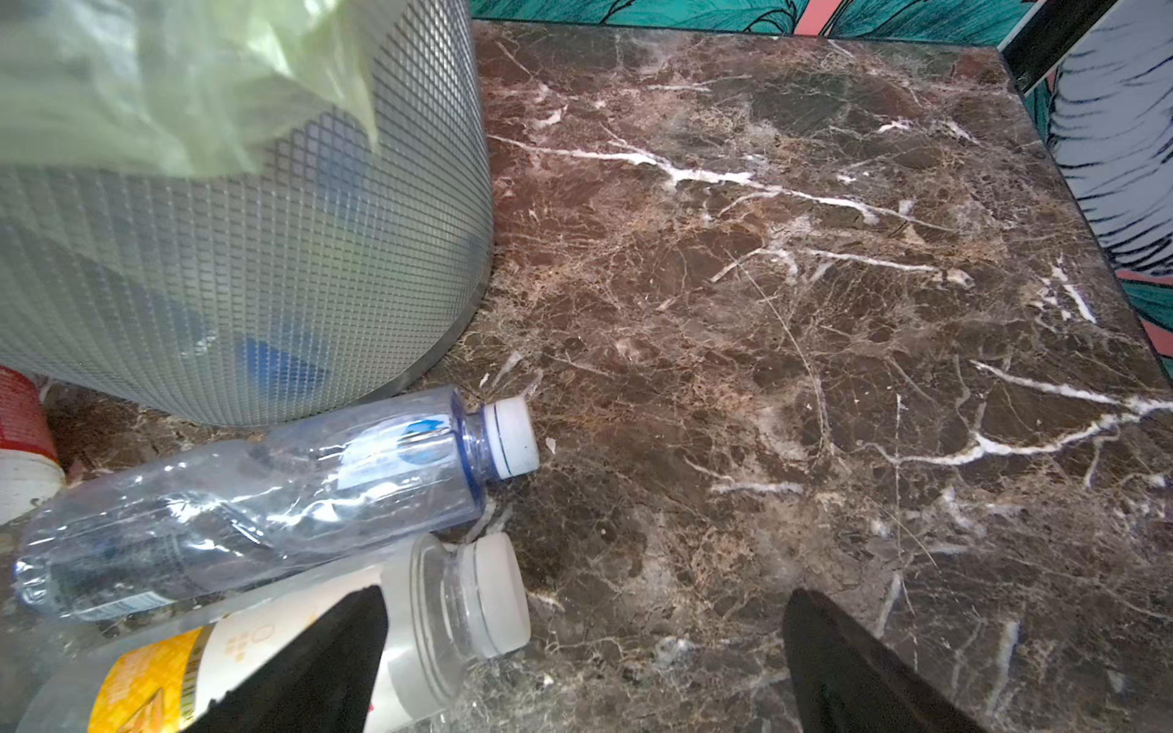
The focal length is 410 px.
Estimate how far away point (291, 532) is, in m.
0.149
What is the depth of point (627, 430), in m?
0.218
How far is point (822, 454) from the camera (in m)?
0.217
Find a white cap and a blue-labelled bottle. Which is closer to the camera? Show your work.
White cap: pixel (507, 416), depth ≈ 17.2 cm
Blue-labelled bottle: pixel (238, 512), depth ≈ 14.8 cm
Comparison: 14.8 < 17.2
Answer: blue-labelled bottle
